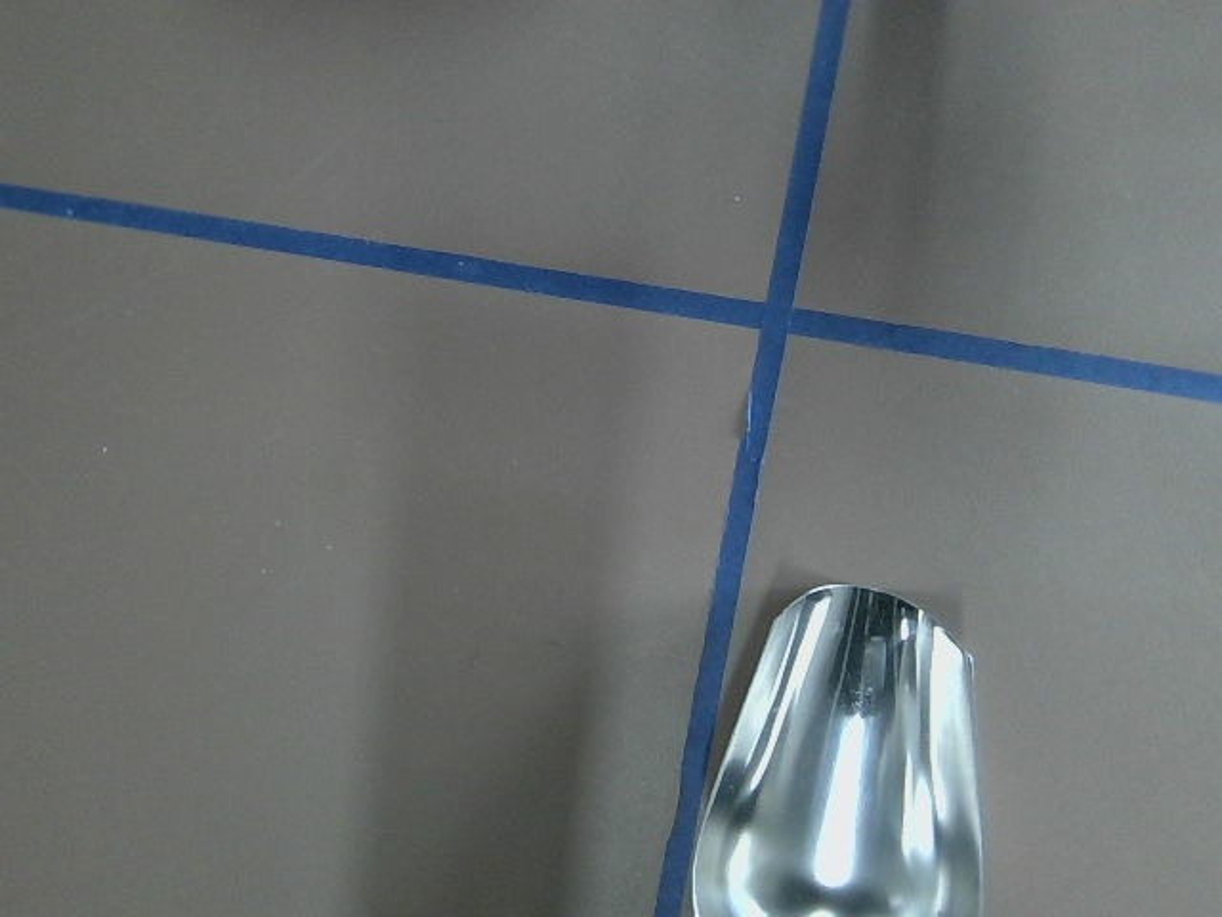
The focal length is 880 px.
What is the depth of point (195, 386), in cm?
35.6
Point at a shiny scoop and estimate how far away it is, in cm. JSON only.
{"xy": [842, 812], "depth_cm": 31.8}
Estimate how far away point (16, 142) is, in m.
0.359
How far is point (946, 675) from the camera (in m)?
0.321
